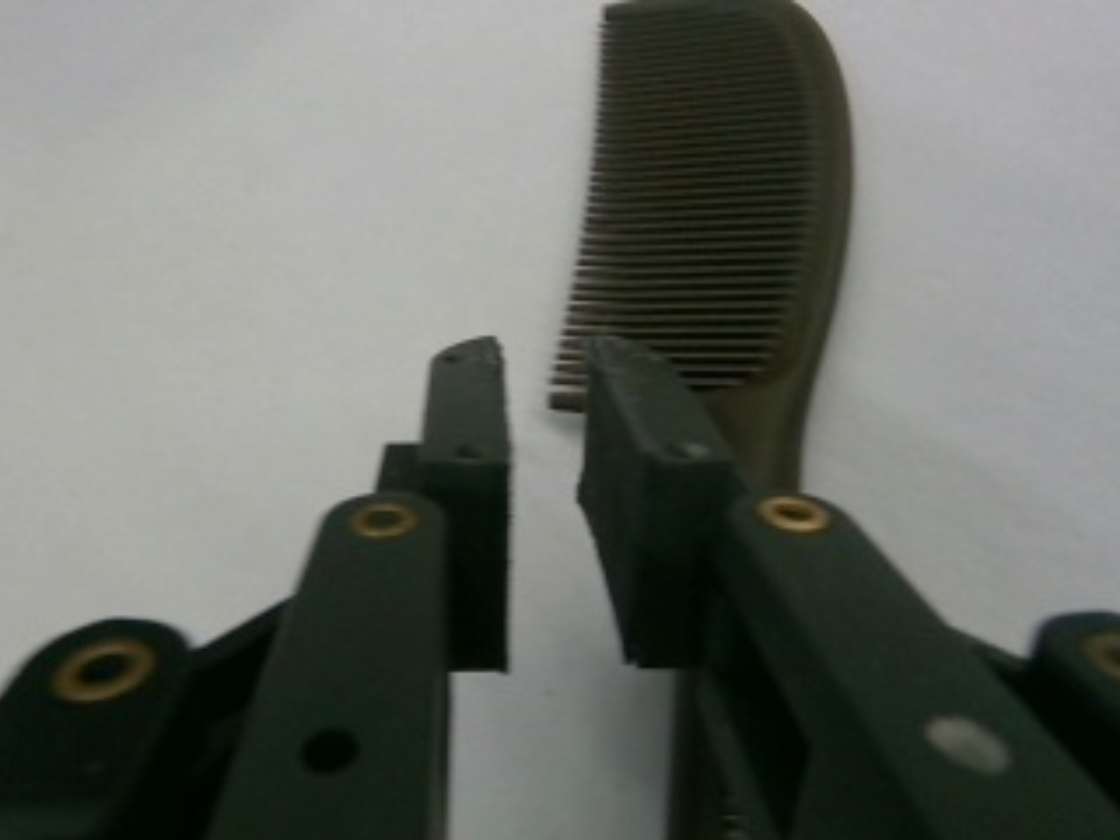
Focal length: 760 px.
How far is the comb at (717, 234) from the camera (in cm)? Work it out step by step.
Real span ≈ 5.1 cm
Edges: (586, 216), (843, 252)
Apparent span = √((843 - 586)² + (252 - 216)²) = 260 px
Depth = focal length · real span / apparent span = 760 · 5.1 / 260 = 14.9 cm
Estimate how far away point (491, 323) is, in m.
0.160
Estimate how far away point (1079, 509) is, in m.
0.123
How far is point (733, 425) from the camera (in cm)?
13.0
